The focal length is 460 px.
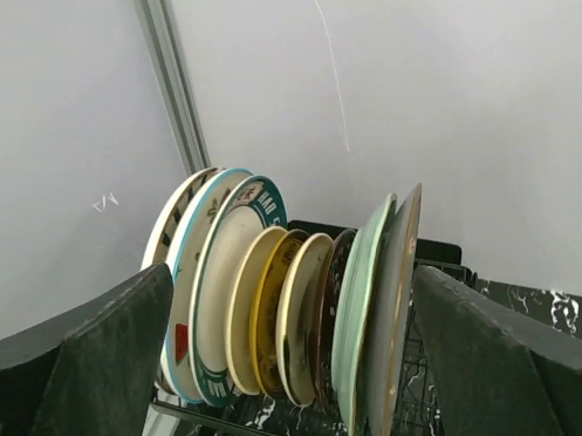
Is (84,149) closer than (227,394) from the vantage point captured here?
No

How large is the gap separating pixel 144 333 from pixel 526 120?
52.9 centimetres

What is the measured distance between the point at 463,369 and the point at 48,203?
1.472 feet

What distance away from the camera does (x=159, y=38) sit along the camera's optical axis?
0.562 metres

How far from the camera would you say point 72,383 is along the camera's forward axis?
3.30 inches

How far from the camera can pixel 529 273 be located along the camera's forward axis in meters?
0.701

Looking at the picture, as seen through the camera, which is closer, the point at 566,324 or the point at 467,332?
the point at 467,332

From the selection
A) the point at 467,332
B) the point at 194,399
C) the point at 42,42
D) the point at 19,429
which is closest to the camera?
the point at 19,429

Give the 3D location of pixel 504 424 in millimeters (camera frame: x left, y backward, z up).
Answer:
(-41, -86, -40)

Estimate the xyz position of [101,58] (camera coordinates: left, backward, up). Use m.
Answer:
(0.203, -0.492, 0.172)

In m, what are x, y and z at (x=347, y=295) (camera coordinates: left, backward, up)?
(-0.039, -0.313, -0.054)

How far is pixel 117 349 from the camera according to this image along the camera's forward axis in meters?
0.105

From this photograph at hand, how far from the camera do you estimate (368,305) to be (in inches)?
11.23

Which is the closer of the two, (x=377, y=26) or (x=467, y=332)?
(x=467, y=332)

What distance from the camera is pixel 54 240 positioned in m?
0.468

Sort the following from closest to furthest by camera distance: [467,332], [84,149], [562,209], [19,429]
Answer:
[19,429] → [467,332] → [84,149] → [562,209]

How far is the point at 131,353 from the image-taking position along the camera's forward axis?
113 millimetres

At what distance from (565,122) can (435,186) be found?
0.585ft

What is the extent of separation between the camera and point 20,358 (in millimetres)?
75

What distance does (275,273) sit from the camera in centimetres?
37.0

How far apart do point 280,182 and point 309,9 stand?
0.276 metres

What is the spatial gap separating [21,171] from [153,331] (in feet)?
1.190
